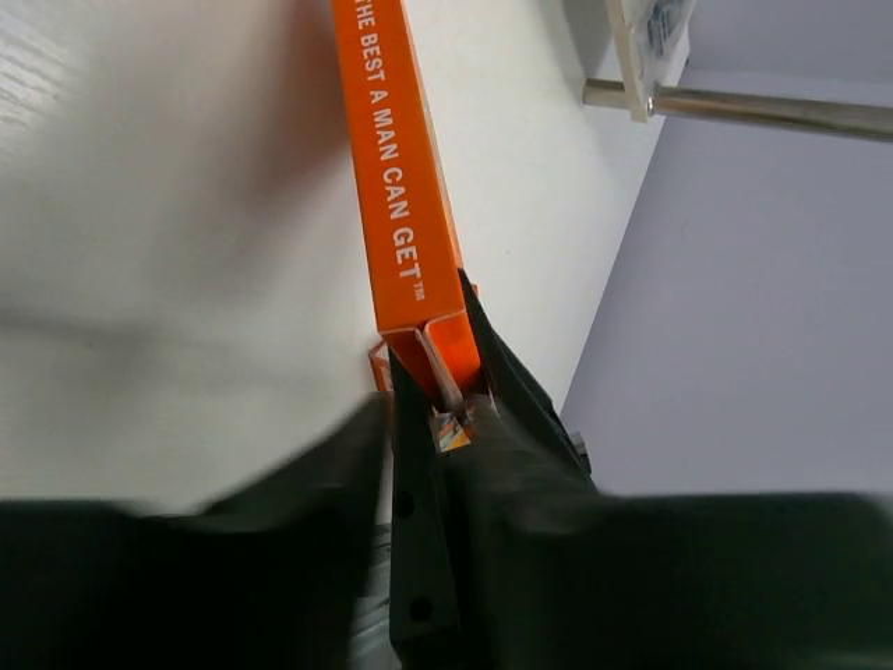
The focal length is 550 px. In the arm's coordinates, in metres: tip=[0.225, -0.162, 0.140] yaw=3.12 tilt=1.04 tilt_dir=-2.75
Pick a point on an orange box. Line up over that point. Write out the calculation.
Orange box: at (413, 254)
Going straight down, the gripper lands at: (144, 291)
Offset right in the picture ≈ 0.019 m
Offset up in the picture ≈ 0.033 m
Picture right, in the arm's axes = (cos(yaw), sin(yaw)) = (cos(3.12), sin(3.12)) = (-1.000, 0.022)
Picture up, in the arm's axes = (-sin(yaw), cos(yaw)) = (-0.022, -1.000)
Move = offset right * picture right + offset up * picture up = 0.019 * (-1.000, 0.022) + 0.033 * (-0.022, -1.000) = (-0.020, -0.033) m
Target = tip + move = (0.225, -0.162) + (-0.020, -0.033) = (0.205, -0.195) m
Length of the move = sqrt((-0.020)^2 + (-0.033)^2) = 0.039 m
Lined up before the move (within 0.02 m)? 0.039 >= 0.02, so no
